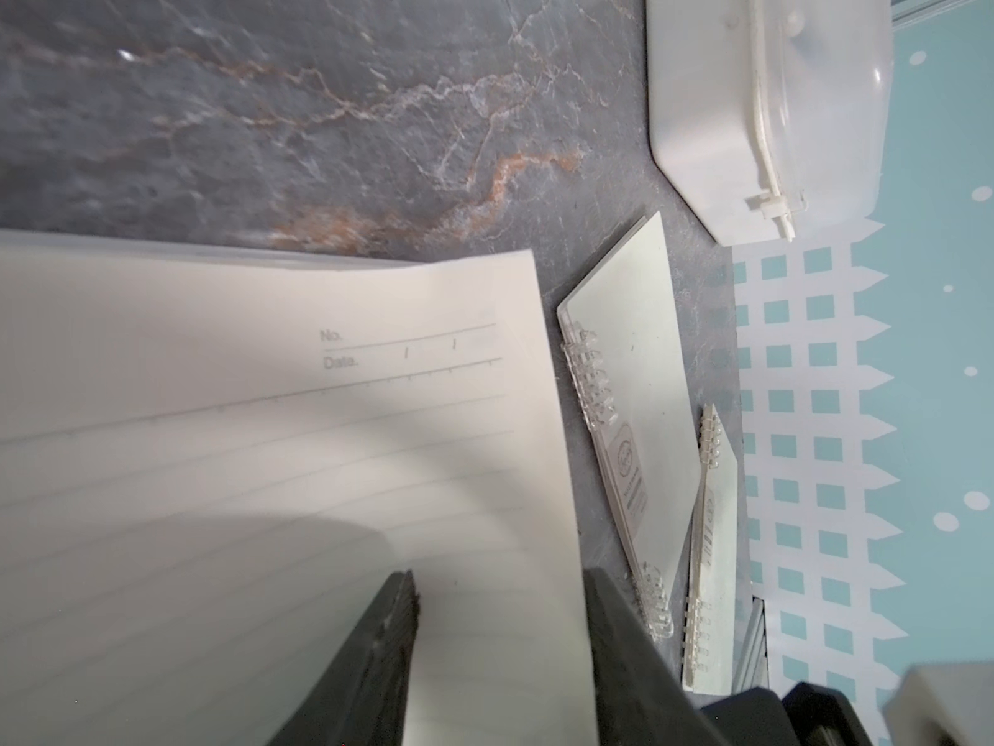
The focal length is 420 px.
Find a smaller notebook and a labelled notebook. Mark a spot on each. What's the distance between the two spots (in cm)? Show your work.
Smaller notebook: pixel (709, 617), depth ≈ 33.6 cm
Labelled notebook: pixel (618, 319), depth ≈ 22.9 cm
Offset across the image ≈ 23.9 cm
Depth offset = 33.6 - 22.9 = 10.7 cm
Total distance = sqrt(offset across the image^2 + depth offset^2) = sqrt(23.9^2 + 10.7^2) = 26.2 cm
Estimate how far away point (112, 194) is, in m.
0.073
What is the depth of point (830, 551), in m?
0.559
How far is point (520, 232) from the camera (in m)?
0.170
